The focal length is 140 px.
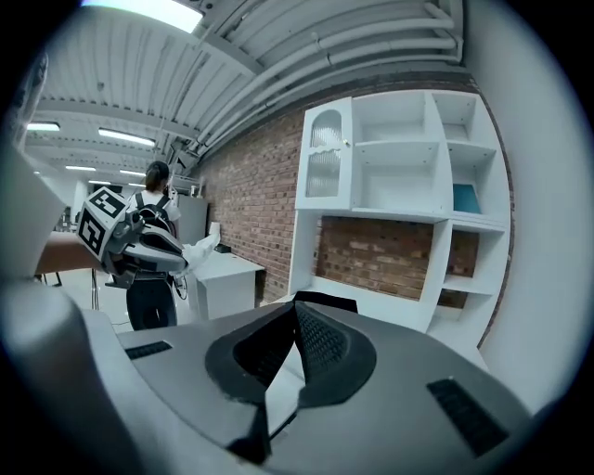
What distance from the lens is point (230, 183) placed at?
183.0 cm

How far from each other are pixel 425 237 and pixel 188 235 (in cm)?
283.7

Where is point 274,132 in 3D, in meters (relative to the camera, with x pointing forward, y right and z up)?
(1.344, -0.252, 1.120)

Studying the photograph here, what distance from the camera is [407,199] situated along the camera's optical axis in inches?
25.04

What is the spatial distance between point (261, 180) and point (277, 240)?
2.256ft

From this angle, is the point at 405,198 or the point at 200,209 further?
the point at 200,209

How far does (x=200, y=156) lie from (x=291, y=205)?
2.778m

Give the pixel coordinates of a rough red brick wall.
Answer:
(250, 204)

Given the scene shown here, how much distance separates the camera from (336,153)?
0.631m

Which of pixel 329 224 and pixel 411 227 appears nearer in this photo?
pixel 411 227

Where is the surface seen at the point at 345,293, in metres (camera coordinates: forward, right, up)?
(0.816, 0.306, -0.379)

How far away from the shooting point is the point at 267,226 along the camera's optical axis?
1353 millimetres

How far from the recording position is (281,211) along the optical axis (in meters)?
1.255

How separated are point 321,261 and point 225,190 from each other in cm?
173.4

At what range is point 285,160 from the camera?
48.73 inches

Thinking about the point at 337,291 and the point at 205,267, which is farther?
the point at 205,267

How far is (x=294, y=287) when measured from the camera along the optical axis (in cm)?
81.9

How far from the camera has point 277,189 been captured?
1292 mm
